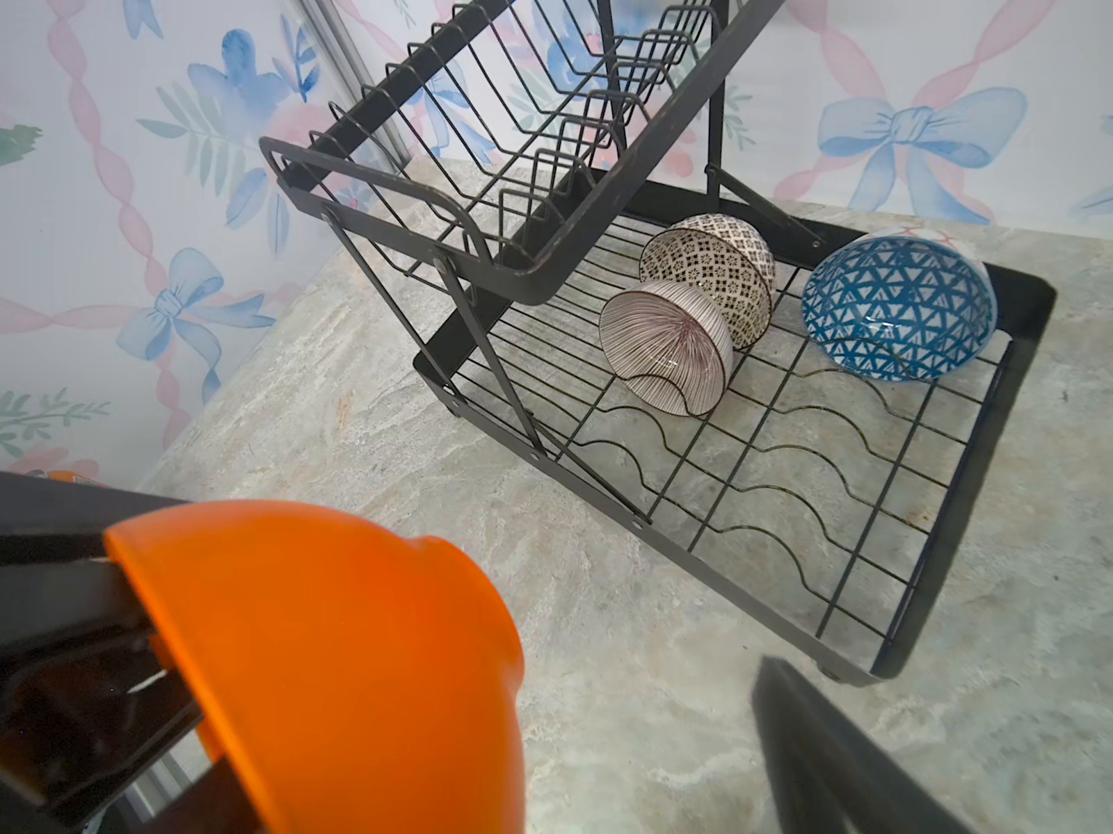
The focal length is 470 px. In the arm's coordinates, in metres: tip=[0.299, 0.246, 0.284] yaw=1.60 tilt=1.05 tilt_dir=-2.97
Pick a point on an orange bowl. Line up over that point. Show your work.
Orange bowl: pixel (355, 651)
Spot straight below the gripper: (646, 717)
Error right in the picture ≈ -0.021 m
Error up in the picture ≈ 0.002 m
Picture right, in the arm's axes = (cos(yaw), sin(yaw)) = (cos(1.60), sin(1.60)) = (-0.029, 1.000)
Picture up, in the arm's axes = (-sin(yaw), cos(yaw)) = (-1.000, -0.029)
Move = error right × picture right + error up × picture up = -0.021 × (-0.029, 1.000) + 0.002 × (-1.000, -0.029) = (-0.001, -0.021) m
Target = tip + move = (0.299, 0.246) + (-0.001, -0.021) = (0.298, 0.225) m
Length of the move = √((-0.001)² + (-0.021)²) = 0.021 m
Lined up to begin with (within 0.02 m)? 0.021 ≥ 0.02, so no
